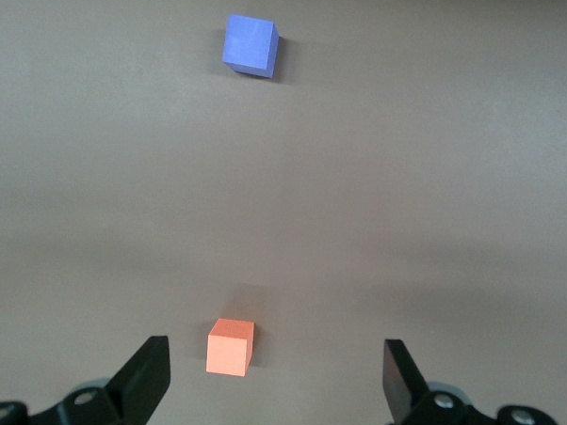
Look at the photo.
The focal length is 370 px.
To bring the jaws onto the blue block vertically in the wrist view, the gripper should travel 25.0 centimetres up.
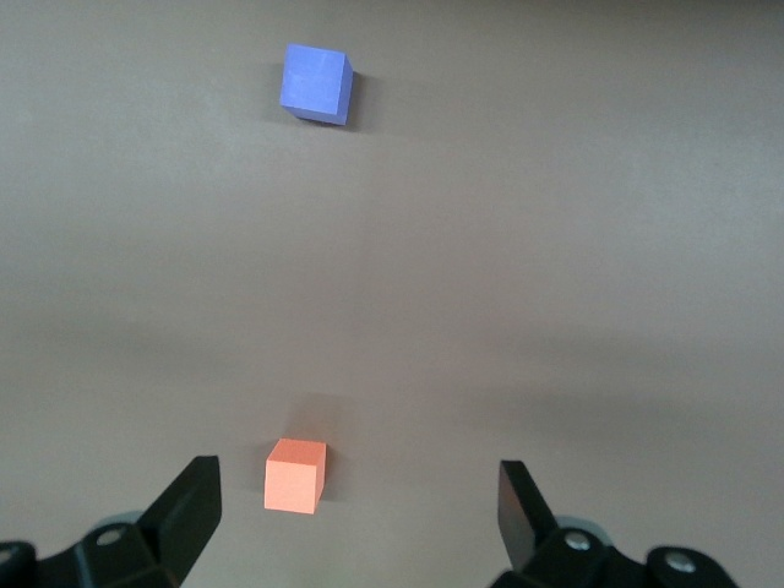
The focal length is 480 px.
To bring the jaws onto the blue block vertically in the wrist view, the gripper should travel 24.5 centimetres up.
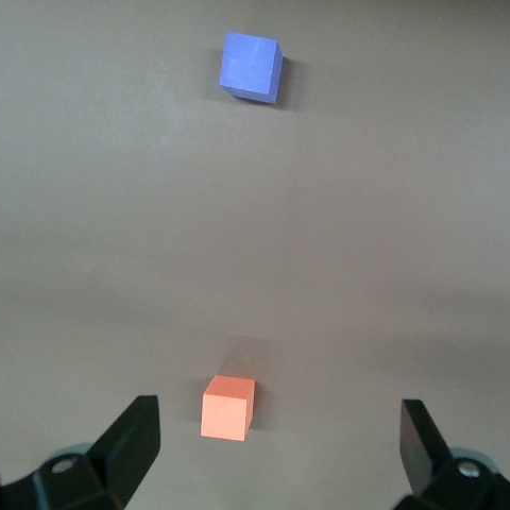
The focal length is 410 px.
To bring the jaws onto the blue block vertically in the wrist view, the gripper should travel 25.0 centimetres up.
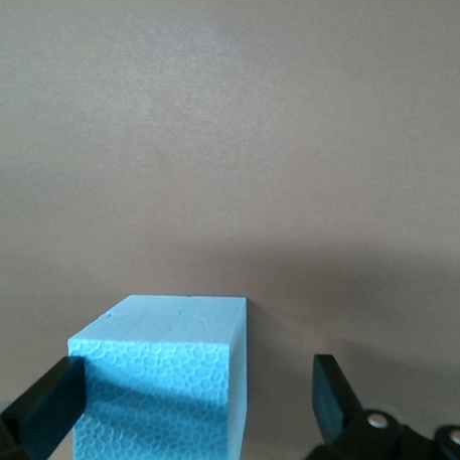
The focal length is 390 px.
To bring the jaws onto the unheld blue block vertically in the wrist view, the gripper should travel 1.5 centimetres up.
